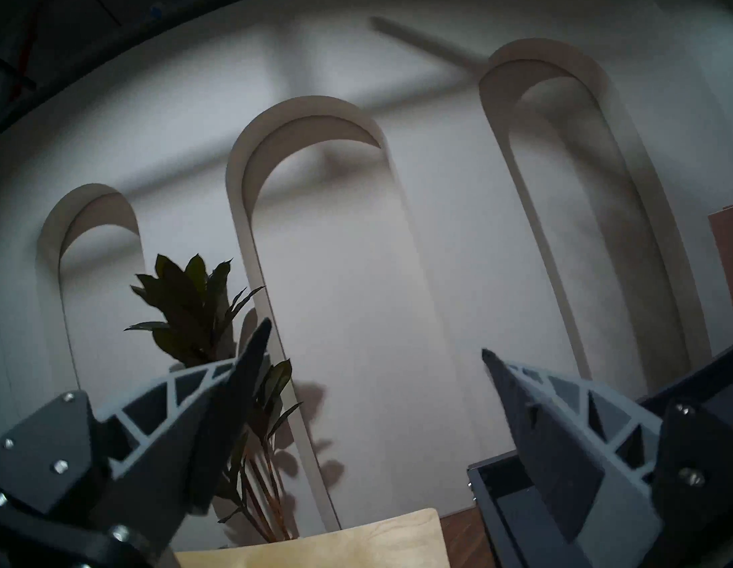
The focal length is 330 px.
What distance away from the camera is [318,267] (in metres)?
1.65

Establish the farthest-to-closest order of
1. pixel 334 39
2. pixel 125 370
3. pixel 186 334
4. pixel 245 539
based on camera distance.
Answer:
pixel 125 370 > pixel 334 39 > pixel 245 539 > pixel 186 334

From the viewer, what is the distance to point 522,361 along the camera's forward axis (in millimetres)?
1376

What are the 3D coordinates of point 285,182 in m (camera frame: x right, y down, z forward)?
(-0.429, -0.530, 1.686)

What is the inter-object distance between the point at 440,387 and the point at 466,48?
171.1 cm

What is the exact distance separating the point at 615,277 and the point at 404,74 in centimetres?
150.0

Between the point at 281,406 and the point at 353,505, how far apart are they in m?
0.66

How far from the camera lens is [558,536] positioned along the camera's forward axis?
0.29 metres

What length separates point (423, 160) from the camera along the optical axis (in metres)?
1.46

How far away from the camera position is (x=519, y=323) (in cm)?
138.5

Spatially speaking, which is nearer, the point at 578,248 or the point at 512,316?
the point at 512,316

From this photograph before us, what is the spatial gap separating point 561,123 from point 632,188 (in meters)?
0.54

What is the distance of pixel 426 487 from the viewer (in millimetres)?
1539

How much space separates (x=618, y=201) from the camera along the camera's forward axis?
1573 mm

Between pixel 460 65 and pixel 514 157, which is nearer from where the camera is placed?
pixel 460 65

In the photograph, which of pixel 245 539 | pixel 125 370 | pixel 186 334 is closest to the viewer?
pixel 186 334

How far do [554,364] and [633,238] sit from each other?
87.6 centimetres

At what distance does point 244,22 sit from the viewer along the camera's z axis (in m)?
1.56

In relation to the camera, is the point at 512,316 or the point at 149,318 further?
the point at 149,318

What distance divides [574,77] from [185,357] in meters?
2.47

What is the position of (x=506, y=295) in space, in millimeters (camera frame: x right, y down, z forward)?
(615, 55, 1395)

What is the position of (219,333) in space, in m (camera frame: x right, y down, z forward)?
(-0.595, 0.204, 1.301)

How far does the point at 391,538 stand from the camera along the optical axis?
18.71 inches
